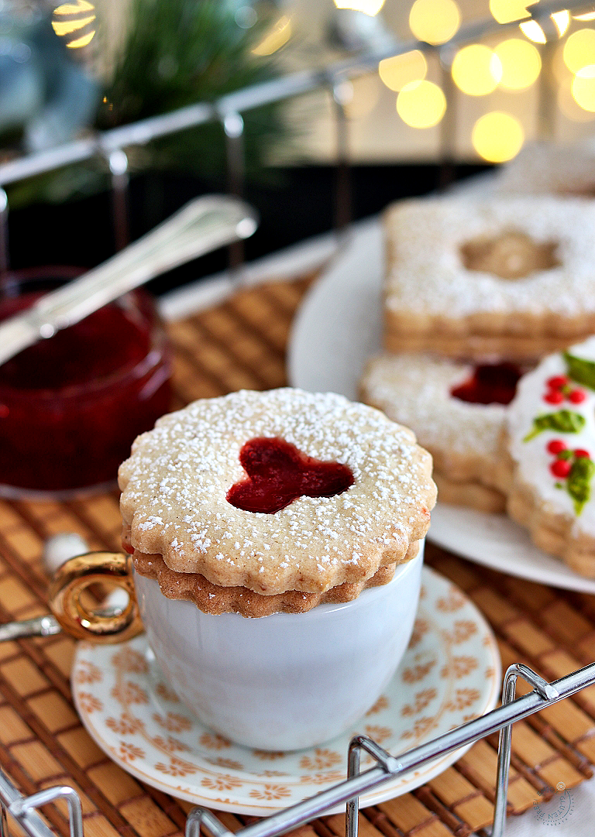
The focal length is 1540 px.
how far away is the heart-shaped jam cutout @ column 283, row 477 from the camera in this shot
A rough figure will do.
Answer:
It's 0.36 m away.
